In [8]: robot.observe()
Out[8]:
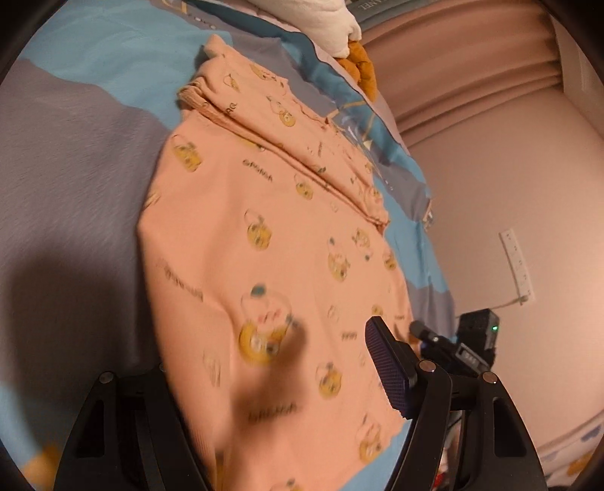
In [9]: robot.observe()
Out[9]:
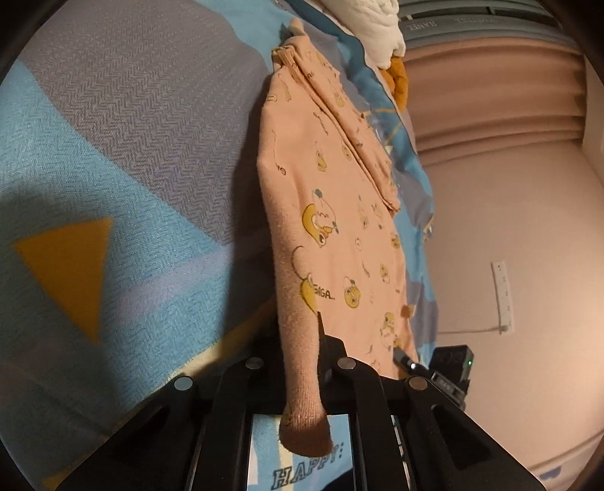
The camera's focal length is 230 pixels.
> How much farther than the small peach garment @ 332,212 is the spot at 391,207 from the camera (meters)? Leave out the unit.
0.209
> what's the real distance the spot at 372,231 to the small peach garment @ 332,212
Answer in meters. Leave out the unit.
0.116
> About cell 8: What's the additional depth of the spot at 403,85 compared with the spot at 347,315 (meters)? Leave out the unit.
0.766
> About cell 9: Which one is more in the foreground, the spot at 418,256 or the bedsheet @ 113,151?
bedsheet @ 113,151
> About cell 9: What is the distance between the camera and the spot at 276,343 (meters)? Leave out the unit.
0.092
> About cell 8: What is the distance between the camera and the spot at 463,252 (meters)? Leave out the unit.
0.994
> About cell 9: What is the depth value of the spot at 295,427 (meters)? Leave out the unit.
0.060
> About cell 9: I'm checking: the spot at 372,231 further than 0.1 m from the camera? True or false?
true
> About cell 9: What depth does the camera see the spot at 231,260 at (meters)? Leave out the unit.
0.094
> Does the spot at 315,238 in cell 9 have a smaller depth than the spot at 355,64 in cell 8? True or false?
true
